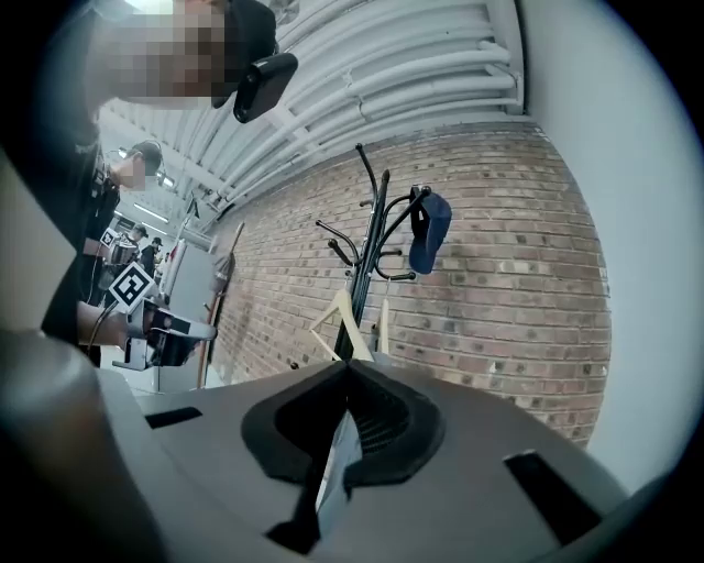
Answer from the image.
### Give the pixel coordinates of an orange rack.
I'd need a view that shows the orange rack, and this one doesn't.

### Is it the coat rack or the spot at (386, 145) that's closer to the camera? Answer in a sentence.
In the depth comparison of the coat rack and the spot at (386, 145), the closer one is the coat rack.

